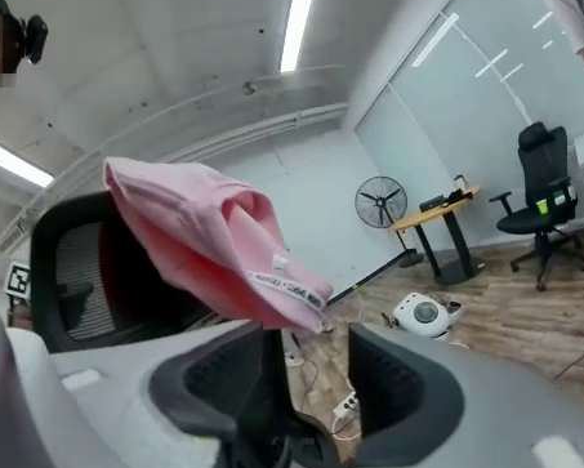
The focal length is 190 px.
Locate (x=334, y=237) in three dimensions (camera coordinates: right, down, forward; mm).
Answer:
(680, 65, 3072)

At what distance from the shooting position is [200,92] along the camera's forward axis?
2.581 meters

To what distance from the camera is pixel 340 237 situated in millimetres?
3085

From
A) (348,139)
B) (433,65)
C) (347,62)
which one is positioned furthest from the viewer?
(348,139)

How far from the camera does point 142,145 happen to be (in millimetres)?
2689

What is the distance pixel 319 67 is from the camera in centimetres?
244.3

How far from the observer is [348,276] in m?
3.016

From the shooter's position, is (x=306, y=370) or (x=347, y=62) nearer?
(x=306, y=370)

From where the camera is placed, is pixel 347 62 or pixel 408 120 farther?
pixel 347 62

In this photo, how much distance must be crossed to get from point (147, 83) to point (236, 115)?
4.856ft

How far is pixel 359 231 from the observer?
3.139 m

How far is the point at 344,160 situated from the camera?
3.298 m

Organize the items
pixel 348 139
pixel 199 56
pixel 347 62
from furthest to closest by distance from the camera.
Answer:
pixel 348 139, pixel 347 62, pixel 199 56

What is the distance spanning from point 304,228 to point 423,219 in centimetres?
181.3

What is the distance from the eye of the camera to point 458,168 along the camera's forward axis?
5.662 ft

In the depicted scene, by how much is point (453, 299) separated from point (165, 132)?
14.690 ft

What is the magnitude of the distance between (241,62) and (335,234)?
3.113m

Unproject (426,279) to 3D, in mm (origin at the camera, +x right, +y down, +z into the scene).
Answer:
(1611, 563, 2036)

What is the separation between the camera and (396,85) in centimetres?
194.2

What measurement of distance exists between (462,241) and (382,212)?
1.340 metres

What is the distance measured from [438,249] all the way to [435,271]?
0.891m

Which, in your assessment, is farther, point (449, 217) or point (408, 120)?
point (408, 120)

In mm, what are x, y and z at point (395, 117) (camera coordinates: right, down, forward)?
(1414, -1607, 2233)
